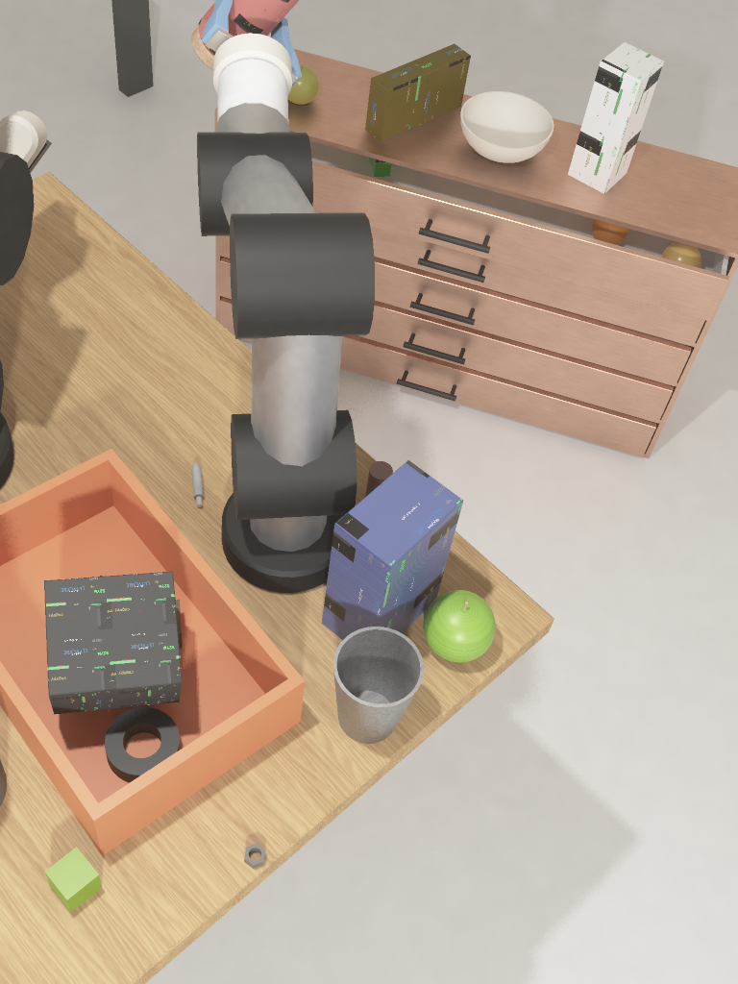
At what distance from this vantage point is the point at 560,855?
1753 millimetres

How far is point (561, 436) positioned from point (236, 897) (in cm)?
145.3

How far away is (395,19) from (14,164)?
2.350 m

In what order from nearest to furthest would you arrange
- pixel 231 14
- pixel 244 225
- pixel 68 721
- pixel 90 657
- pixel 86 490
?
pixel 244 225
pixel 90 657
pixel 68 721
pixel 86 490
pixel 231 14

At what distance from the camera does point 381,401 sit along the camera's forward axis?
2.260m

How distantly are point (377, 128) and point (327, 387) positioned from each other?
1.067 meters

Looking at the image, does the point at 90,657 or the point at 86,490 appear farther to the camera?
the point at 86,490

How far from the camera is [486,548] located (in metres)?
2.077

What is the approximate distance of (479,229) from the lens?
1876 mm

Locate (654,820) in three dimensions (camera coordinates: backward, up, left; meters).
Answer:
(-1.802, -0.503, -0.438)

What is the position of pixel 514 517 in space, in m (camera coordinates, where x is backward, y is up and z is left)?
(-2.124, -0.046, -0.263)

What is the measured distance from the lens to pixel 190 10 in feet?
9.813

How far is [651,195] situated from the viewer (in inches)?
74.84

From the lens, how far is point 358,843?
68.26 inches

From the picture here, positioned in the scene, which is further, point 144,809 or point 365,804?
point 365,804

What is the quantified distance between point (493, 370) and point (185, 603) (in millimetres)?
1193

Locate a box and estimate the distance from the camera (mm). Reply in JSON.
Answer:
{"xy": [390, 553], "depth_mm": 955}

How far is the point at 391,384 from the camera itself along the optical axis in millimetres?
2288

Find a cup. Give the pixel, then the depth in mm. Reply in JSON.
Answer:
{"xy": [377, 679], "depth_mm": 1042}
